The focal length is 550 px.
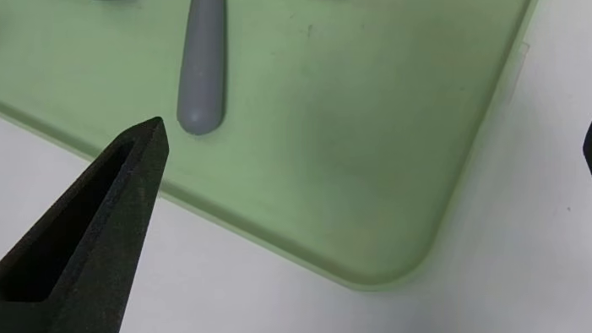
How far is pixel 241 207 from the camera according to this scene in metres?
0.295

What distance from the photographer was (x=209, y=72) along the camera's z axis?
29.7 centimetres

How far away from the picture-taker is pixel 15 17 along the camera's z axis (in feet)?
1.248

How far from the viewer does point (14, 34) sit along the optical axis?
0.378 meters

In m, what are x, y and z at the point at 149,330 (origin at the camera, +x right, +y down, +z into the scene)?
(-0.079, 0.089, 0.303)

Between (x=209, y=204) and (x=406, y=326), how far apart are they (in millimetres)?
122

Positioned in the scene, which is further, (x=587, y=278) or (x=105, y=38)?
(x=105, y=38)

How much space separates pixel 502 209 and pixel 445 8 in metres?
0.105

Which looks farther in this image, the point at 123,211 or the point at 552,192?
the point at 552,192

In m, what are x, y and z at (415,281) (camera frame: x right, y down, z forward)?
(0.057, 0.054, 0.257)

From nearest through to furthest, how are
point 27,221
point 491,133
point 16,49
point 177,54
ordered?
point 491,133, point 177,54, point 27,221, point 16,49

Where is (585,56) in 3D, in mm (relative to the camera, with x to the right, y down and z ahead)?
(135, -51, 247)

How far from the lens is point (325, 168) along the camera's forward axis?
0.282 metres

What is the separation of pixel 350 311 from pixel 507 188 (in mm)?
95

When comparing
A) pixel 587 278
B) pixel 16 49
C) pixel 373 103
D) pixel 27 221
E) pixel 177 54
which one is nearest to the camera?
pixel 587 278

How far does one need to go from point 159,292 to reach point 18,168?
133 mm

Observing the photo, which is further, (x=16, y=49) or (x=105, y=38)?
(x=16, y=49)

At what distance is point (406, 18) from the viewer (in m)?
0.280

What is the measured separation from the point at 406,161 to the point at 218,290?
0.119 metres

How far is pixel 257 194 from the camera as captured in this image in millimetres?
293

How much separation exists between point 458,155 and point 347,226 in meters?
0.064

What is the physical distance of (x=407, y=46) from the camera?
0.908 feet

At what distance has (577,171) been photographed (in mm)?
239
